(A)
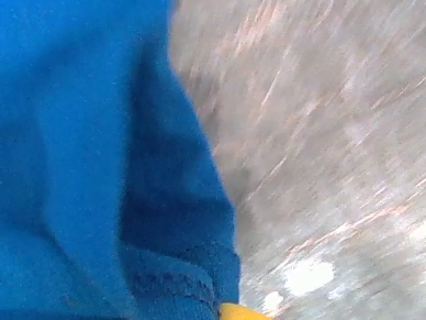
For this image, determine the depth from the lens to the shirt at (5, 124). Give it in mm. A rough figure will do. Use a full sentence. The depth at the shirt at (5, 124) is 125 millimetres.
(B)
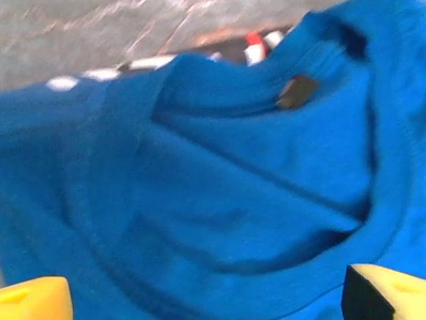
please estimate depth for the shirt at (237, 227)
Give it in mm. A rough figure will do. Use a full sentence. Seen from the camera, the shirt at (237, 227) lies at a depth of 175 millimetres.
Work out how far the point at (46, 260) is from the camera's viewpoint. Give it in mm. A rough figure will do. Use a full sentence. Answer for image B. Measured from the camera, the point at (46, 260) is 152 millimetres away.
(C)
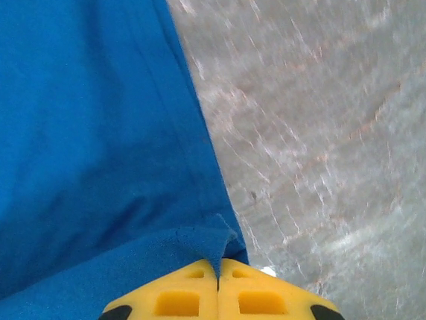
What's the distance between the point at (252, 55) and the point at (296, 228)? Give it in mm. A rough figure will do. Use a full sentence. Taking depth into account, the point at (252, 55) and the point at (296, 228) are 121 millimetres apart.
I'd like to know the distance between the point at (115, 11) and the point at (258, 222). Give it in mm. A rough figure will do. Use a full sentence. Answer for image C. The 3D distance between the point at (115, 11) and the point at (258, 222) comes to 164 millimetres.
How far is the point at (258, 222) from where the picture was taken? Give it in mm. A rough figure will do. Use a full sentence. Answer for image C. The distance between the lens and the point at (258, 222) is 197 millimetres.
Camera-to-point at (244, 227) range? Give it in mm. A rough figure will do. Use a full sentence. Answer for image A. The camera is separated from the point at (244, 227) by 133 millimetres.
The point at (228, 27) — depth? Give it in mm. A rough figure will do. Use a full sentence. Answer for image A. The point at (228, 27) lies at roughly 126 millimetres from the camera.
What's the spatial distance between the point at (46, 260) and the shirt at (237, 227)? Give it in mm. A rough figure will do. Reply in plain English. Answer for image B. Straight-line distance, the point at (46, 260) to the shirt at (237, 227): 74 millimetres.
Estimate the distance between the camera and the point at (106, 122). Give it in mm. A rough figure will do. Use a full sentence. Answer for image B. The estimated depth of the point at (106, 122) from the camera is 156 millimetres.
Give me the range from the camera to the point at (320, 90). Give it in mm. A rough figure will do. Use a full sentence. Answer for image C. The z-distance from the camera to the point at (320, 90) is 199 millimetres.
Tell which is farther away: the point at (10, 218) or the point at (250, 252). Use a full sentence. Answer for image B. Given the point at (10, 218) and the point at (250, 252), the farther one from the lens is the point at (250, 252).
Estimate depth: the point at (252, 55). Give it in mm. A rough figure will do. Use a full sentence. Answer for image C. The point at (252, 55) has a depth from the camera of 194 millimetres.
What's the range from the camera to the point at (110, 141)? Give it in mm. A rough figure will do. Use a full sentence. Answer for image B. The point at (110, 141) has a depth from the camera of 157 millimetres.
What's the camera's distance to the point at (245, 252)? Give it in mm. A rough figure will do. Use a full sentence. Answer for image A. The image puts the point at (245, 252) at a depth of 134 millimetres.
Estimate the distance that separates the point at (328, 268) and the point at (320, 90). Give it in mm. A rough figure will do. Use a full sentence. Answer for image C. The distance of the point at (328, 268) from the point at (320, 90) is about 125 millimetres.
